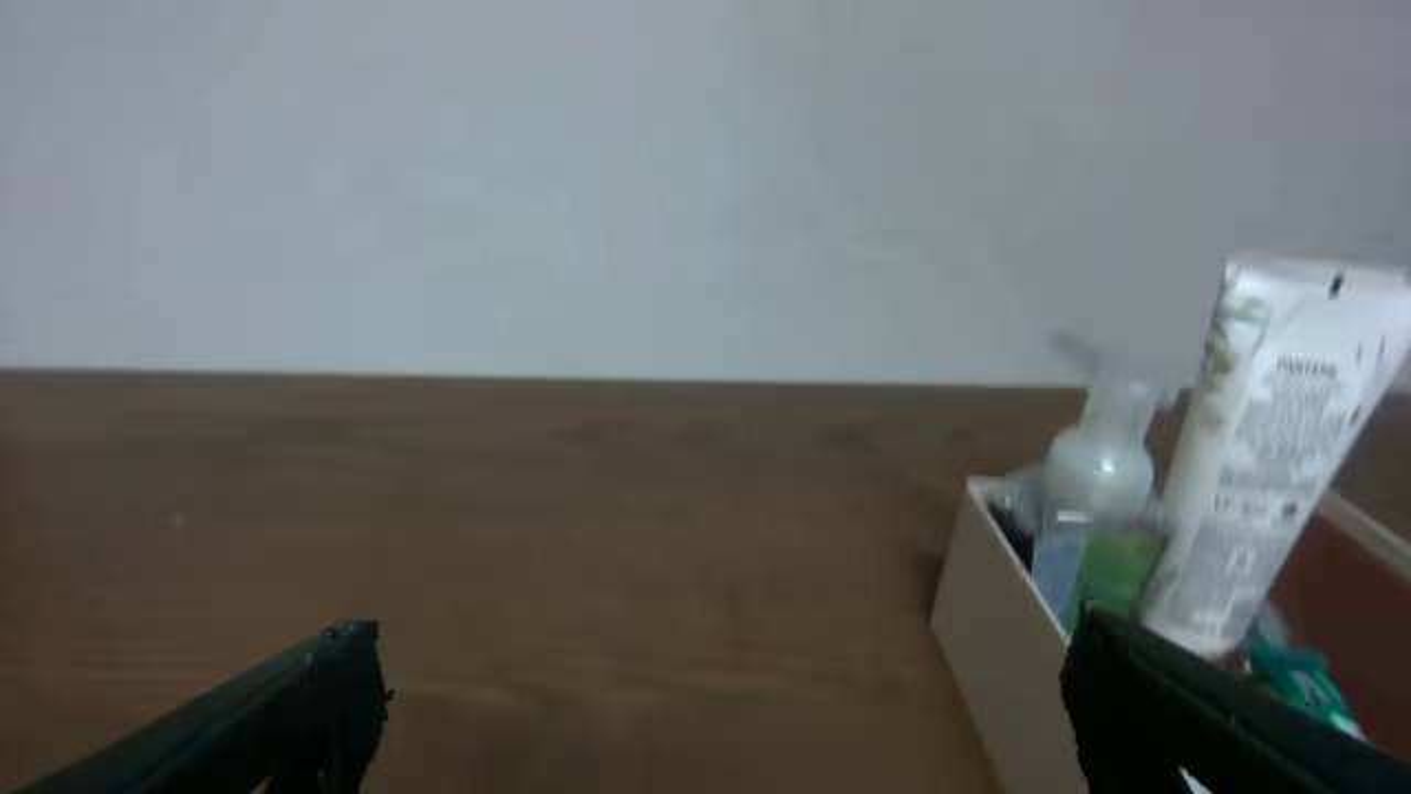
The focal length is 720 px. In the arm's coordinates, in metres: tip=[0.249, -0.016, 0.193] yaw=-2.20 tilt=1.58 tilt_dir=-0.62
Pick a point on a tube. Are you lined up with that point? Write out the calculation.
Tube: pixel (1266, 462)
Going straight down, the gripper lands: below the image
Offset right in the image: about 0.240 m
Offset up in the image: about 0.190 m
Image right, in the arm's axes = (cos(yaw), sin(yaw)) = (cos(-2.20), sin(-2.20)) = (-0.589, -0.808)
Image up, in the arm's axes = (-sin(yaw), cos(yaw)) = (0.808, -0.589)
Move = offset right * image right + offset up * image up = 0.240 * (-0.589, -0.808) + 0.190 * (0.808, -0.589) = (0.012, -0.306) m
Goal = tip + move = (0.249, -0.016) + (0.012, -0.306) = (0.261, -0.322) m
Distance to move = sqrt(0.012^2 + (-0.306)^2) = 0.306 m
Lined up (within 0.02 m)? 0.306 >= 0.02, so no
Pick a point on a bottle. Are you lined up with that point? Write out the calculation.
Bottle: pixel (1096, 477)
Going straight down, the gripper lands: below the image
Offset right in the image: about 0.169 m
Offset up in the image: about 0.187 m
Image right, in the arm's axes = (cos(yaw), sin(yaw)) = (cos(-2.20), sin(-2.20)) = (-0.589, -0.808)
Image up, in the arm's axes = (-sin(yaw), cos(yaw)) = (0.808, -0.589)
Move = offset right * image right + offset up * image up = 0.169 * (-0.589, -0.808) + 0.187 * (0.808, -0.589) = (0.052, -0.247) m
Goal = tip + move = (0.249, -0.016) + (0.052, -0.247) = (0.301, -0.263) m
Distance to move = sqrt(0.052^2 + (-0.247)^2) = 0.252 m
Lined up (within 0.02 m)? 0.252 >= 0.02, so no
